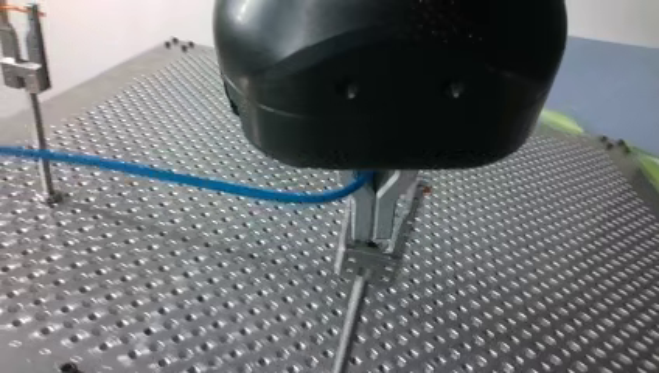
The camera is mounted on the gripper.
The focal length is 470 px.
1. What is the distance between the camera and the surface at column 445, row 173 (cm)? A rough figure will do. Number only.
60
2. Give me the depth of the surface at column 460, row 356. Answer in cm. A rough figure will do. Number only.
35
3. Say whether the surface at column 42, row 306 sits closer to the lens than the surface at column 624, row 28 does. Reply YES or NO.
YES.
